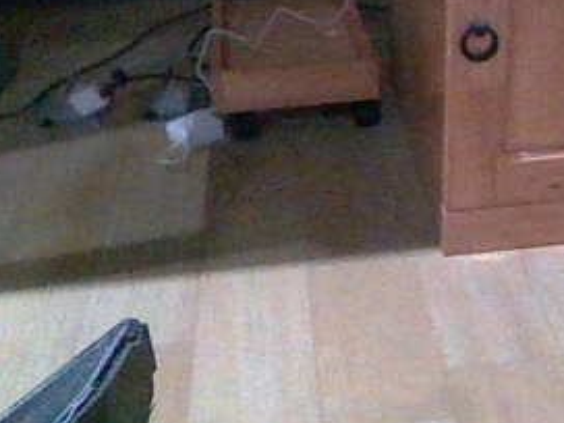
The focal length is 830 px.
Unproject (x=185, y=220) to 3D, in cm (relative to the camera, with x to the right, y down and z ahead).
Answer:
(-12.2, 1.1, 111.4)

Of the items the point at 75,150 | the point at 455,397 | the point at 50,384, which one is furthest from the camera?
the point at 75,150

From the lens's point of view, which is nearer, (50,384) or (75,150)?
(50,384)

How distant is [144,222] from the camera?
112.0cm

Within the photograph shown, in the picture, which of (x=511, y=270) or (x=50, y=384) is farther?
(x=511, y=270)

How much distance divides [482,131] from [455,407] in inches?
12.45

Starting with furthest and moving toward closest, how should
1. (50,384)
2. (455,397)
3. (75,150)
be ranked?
(75,150)
(455,397)
(50,384)

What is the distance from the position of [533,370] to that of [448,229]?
22.7 centimetres

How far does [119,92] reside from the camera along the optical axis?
1451mm

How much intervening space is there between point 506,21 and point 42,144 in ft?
2.52

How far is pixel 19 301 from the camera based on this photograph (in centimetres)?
101.6

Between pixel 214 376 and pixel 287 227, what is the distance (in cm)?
26.2

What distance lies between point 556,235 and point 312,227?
31.2 cm

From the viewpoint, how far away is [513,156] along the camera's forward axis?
0.95 meters

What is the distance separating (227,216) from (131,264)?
0.14 metres

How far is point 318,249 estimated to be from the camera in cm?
103.2

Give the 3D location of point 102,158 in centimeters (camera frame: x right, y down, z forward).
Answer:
(-25.9, -8.0, 127.0)

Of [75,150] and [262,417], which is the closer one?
[262,417]

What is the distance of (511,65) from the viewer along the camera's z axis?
885mm

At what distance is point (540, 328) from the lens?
0.87m

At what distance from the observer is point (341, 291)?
96.5 centimetres

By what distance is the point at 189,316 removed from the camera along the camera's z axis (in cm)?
95.9

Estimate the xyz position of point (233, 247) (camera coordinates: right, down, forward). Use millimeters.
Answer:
(-58, 44, 1056)
